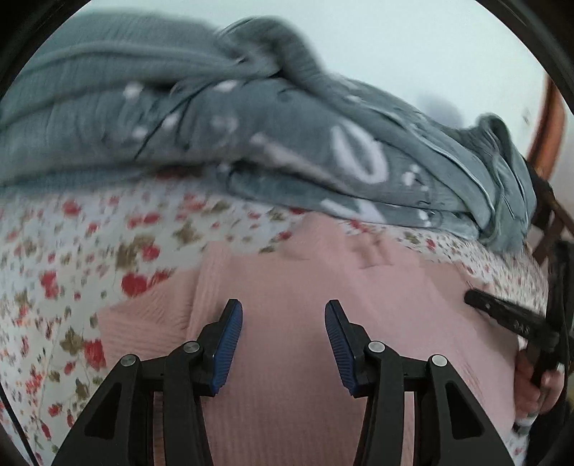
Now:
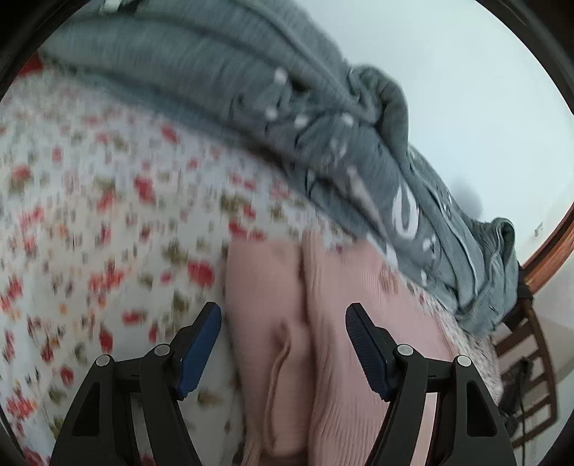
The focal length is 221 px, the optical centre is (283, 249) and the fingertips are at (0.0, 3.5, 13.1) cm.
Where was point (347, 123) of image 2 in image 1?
[224, 90]
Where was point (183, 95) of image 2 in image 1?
[67, 164]
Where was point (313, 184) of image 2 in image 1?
[230, 175]
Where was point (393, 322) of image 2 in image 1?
[381, 299]
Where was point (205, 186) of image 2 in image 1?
[102, 248]
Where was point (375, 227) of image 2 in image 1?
[330, 187]
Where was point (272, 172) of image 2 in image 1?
[186, 186]
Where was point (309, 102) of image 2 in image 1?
[176, 95]
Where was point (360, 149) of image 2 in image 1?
[253, 108]
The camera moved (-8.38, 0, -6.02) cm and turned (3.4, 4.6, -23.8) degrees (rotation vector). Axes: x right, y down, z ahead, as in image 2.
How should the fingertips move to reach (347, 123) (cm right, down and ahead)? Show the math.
In image 1: (224, 90)
Lens distortion: too large to triangulate
Depth by eye ≈ 23.5 cm
Right of the camera ≈ 8.0 cm
Down from the camera ≈ -15.6 cm
Offset = (right, down, depth) - fingertips = (8.0, -15.6, 23.5) - (0.0, 3.5, 13.1) = (8.0, -19.1, 10.4) cm
Would the fingertips close on that exact spot? no
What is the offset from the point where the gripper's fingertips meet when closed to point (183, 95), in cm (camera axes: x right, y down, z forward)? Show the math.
In image 1: (67, 164)
Lens distortion: too large to triangulate
Depth by eye ≈ 19.9 cm
Right of the camera ≈ -12.1 cm
Down from the camera ≈ -18.5 cm
Offset = (right, down, depth) - fingertips = (-12.1, -18.5, 19.9) - (0.0, 3.5, 13.1) = (-12.1, -22.0, 6.8) cm
Would the fingertips close on that exact spot? no
